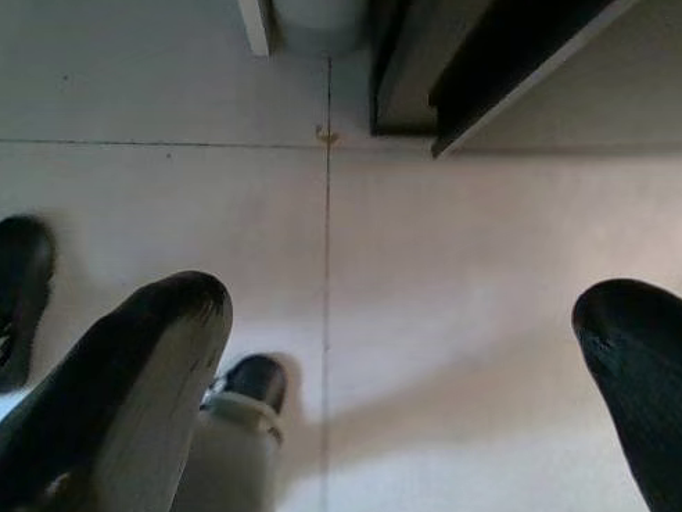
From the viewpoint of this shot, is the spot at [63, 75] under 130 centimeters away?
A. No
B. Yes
B
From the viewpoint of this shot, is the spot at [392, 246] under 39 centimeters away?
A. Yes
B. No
B
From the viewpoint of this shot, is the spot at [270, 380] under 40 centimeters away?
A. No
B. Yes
A
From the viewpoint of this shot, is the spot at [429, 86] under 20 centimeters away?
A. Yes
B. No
B
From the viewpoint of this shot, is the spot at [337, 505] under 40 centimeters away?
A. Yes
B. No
B
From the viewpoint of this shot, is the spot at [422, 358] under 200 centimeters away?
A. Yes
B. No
A
